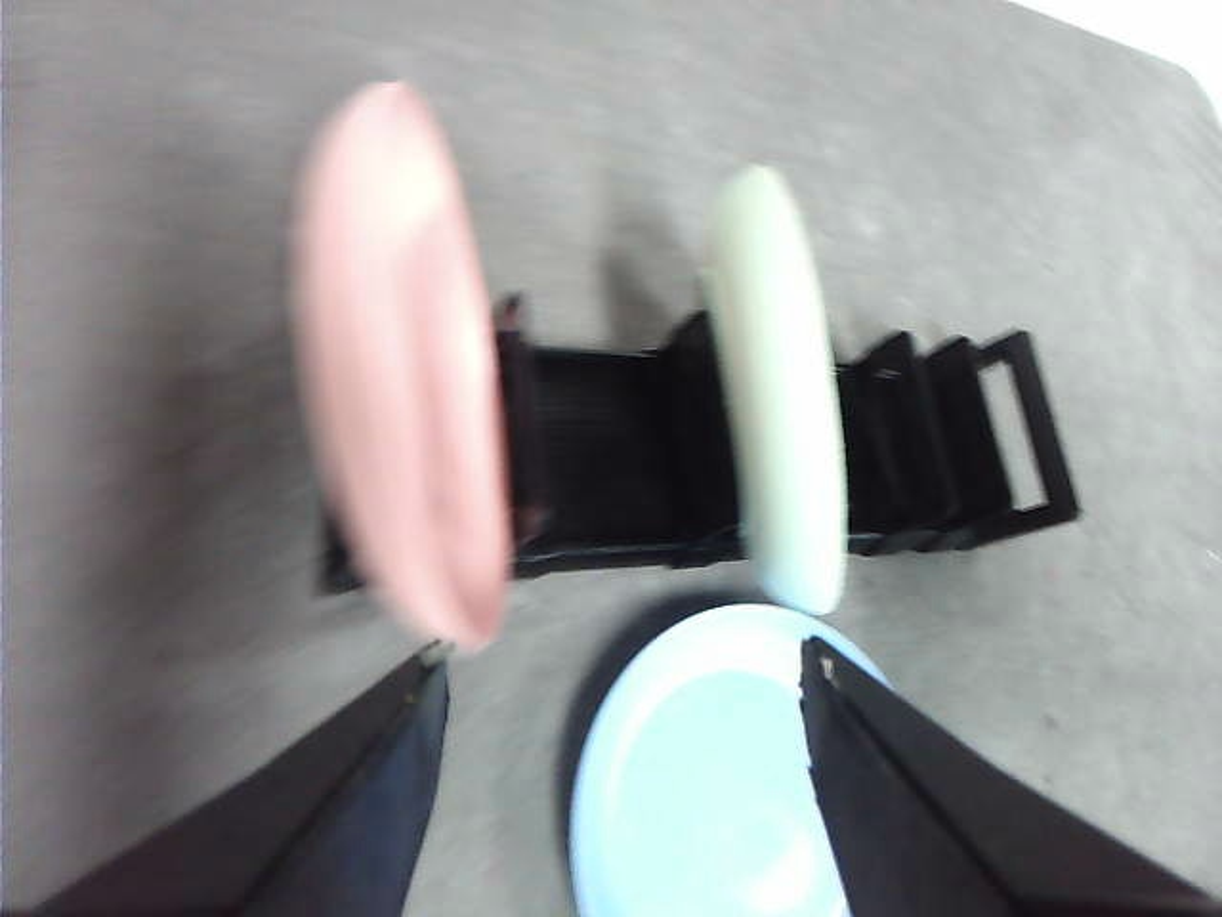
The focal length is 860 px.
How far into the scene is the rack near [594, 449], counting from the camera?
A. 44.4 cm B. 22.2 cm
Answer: A. 44.4 cm
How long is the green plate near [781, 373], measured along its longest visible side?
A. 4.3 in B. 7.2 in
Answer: B. 7.2 in
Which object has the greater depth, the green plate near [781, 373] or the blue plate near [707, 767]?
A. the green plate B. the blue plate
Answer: B. the blue plate
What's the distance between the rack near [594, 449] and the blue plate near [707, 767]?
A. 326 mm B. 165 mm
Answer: B. 165 mm
